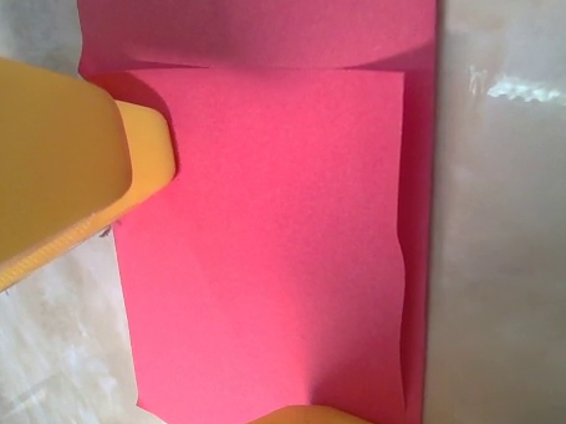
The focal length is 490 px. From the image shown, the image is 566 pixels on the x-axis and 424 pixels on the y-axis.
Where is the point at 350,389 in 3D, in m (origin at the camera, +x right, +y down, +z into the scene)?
(0.011, 0.030, 0.080)

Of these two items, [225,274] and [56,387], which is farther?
[56,387]

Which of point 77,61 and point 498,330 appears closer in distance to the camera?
point 498,330

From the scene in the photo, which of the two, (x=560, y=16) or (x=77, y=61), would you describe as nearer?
(x=560, y=16)

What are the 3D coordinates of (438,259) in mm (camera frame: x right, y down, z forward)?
(21, 6, 65)

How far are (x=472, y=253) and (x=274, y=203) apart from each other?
35 mm

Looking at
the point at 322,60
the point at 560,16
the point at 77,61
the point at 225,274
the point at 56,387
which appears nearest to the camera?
the point at 560,16

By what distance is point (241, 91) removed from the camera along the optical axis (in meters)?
0.083

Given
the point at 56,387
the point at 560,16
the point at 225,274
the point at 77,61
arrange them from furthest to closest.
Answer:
the point at 56,387, the point at 77,61, the point at 225,274, the point at 560,16

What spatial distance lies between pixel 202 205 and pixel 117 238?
1.55 inches

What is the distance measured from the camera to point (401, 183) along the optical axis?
65mm

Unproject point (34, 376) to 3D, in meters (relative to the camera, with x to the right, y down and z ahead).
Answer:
(-0.116, 0.077, 0.228)

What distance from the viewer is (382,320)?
0.237ft

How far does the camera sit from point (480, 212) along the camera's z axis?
60 mm

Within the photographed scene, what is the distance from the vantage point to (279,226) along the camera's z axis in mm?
84

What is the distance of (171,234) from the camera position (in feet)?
0.356

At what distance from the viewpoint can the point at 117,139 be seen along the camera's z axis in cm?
6.9

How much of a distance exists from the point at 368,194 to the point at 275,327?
0.034m

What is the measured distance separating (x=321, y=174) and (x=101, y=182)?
31mm

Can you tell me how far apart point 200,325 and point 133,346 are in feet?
0.124

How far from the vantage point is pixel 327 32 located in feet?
0.227

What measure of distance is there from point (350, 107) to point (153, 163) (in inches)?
1.63

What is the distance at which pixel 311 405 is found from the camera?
8.6cm
